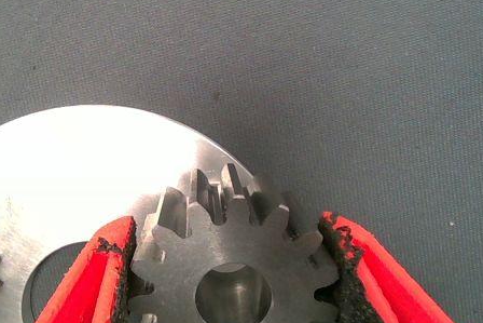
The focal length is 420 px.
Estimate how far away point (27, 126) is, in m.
0.130
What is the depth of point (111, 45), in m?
0.131
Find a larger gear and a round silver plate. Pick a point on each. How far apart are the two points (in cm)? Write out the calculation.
Larger gear: at (246, 317), depth ≈ 8.4 cm
Round silver plate: at (38, 184), depth ≈ 13.2 cm
Gap in the image plane ≈ 6.3 cm
Depth gap = 13.2 - 8.4 = 4.8 cm
Total distance = √(gap in the image plane² + depth gap²) = √(6.3² + 4.8²) = 7.9 cm
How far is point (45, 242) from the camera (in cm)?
13.4
